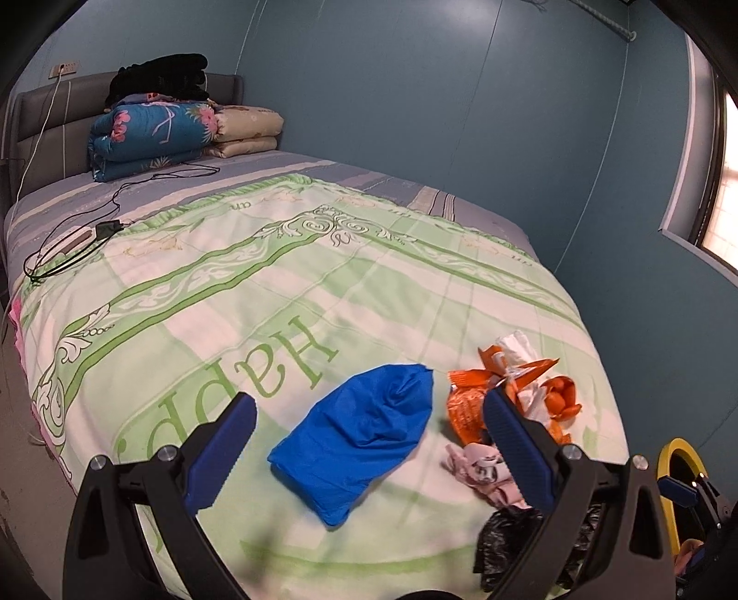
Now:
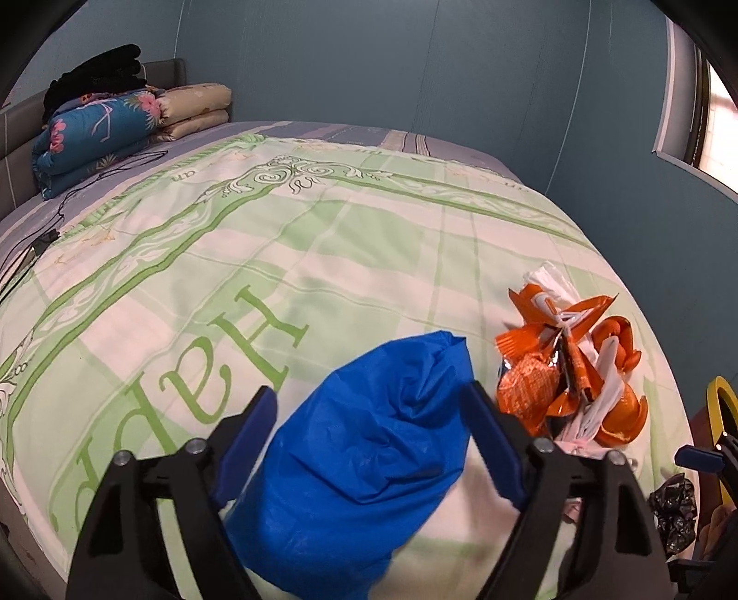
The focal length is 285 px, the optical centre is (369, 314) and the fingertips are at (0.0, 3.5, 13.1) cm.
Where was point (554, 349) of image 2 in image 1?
[494, 388]
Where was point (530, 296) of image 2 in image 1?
[492, 353]
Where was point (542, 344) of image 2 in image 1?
[489, 384]
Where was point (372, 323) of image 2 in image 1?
[379, 356]
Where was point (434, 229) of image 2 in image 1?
[438, 294]
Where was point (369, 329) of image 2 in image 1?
[377, 359]
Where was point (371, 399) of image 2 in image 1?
[373, 392]
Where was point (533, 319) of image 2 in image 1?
[489, 368]
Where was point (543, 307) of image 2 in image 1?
[498, 361]
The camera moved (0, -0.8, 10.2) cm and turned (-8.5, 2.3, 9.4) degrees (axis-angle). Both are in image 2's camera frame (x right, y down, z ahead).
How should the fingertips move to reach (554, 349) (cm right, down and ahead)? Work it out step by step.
In image 1: (494, 388)
Lens distortion: too large to triangulate
Depth by eye ≈ 14.8 cm
Right of the camera ≈ 11.5 cm
Down from the camera ≈ 2.2 cm
From the fingertips = (right, down, depth) - fingertips = (11.5, 2.2, 14.8) - (0.0, 3.5, 13.1) = (11.5, -1.3, 1.7) cm
If I closed now, would that point be between the fingertips? no
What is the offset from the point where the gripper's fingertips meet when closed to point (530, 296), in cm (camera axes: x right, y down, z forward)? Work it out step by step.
In image 1: (492, 353)
Lens distortion: too large to triangulate
Depth by eye ≈ 19.0 cm
Right of the camera ≈ 12.2 cm
Down from the camera ≈ -1.4 cm
From the fingertips = (right, down, depth) - fingertips = (12.2, -1.4, 19.0) - (0.0, 3.5, 13.1) = (12.2, -4.9, 5.9) cm
If I closed now, would that point be between the fingertips? no
